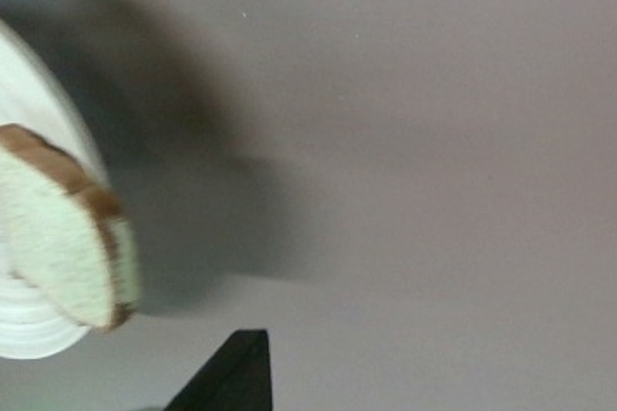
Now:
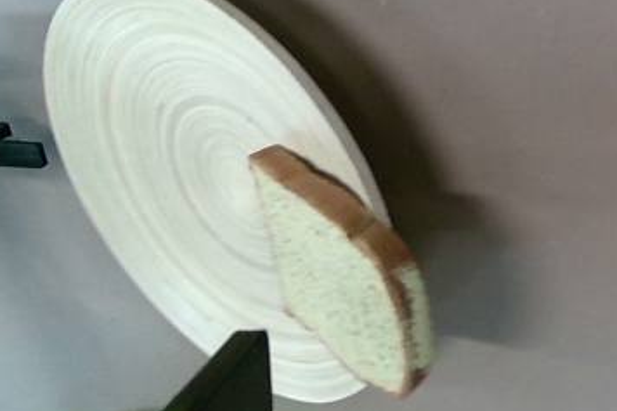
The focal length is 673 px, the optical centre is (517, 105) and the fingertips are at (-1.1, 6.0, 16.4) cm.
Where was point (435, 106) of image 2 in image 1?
[262, 92]
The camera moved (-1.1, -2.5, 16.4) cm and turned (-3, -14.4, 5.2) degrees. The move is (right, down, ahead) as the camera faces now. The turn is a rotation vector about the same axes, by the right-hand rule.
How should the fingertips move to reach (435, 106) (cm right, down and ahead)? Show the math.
Match in image 1: (262, 92)
Lens distortion: small
Without the rotation = (262, 92) rotated by (3, 14.4, -5.2) degrees = (440, 73)
Disparity in y = 73 - 106 = -33 px
Pixels from centre = 73 - 105 = -32 px
Depth = (focal length * move down - pixels from centre * move ahead) / disparity = (673 * (-2.5) - (-32) * 16.4) / (-33) = (-1682.5 - (-524.8)) / (-33) = -1157.7 / (-33) = 35.1 cm
Right of the camera = (x - centre x) * depth / focal length = (435 - 517) * 35.1 / 673 = -4.3 cm
Down from the camera = (y - centre y) * depth / focal length = (106 - 105) * 35.1 / 673 = 0.1 cm
From the fingertips = (right, down, depth) - fingertips = (-4.3, 0.1, 35.1) - (-1.1, 6.0, 16.4) = (-3.2, -5.9, 18.7) cm
Would closing now pinch that exact spot? no
